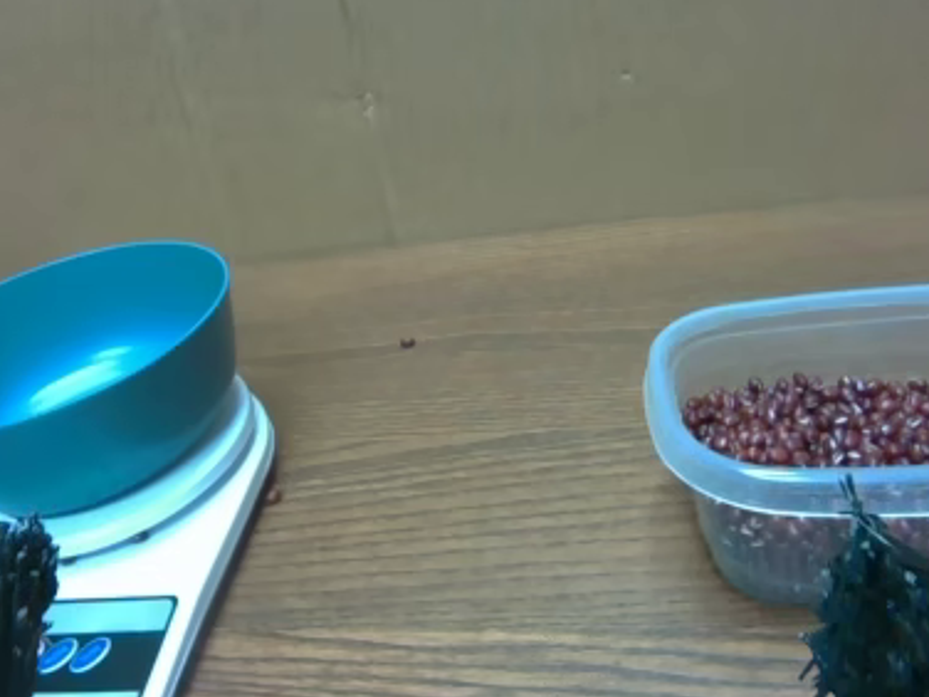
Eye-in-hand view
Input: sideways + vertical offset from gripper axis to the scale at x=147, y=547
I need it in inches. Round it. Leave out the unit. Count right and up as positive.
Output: (-5, -7)
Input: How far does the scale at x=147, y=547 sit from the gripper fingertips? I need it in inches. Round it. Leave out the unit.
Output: 11
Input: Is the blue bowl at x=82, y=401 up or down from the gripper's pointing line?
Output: down
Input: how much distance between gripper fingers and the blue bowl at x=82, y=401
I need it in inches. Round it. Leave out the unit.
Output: 10
